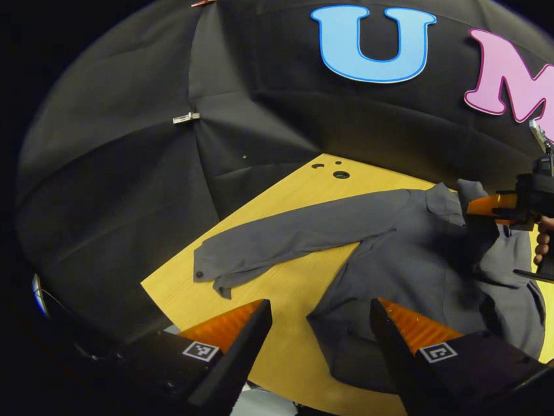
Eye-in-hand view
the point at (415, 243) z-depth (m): 0.38
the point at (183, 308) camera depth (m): 0.30
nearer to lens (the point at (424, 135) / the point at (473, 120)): point at (473, 120)
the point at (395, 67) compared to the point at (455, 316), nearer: point at (455, 316)
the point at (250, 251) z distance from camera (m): 0.39
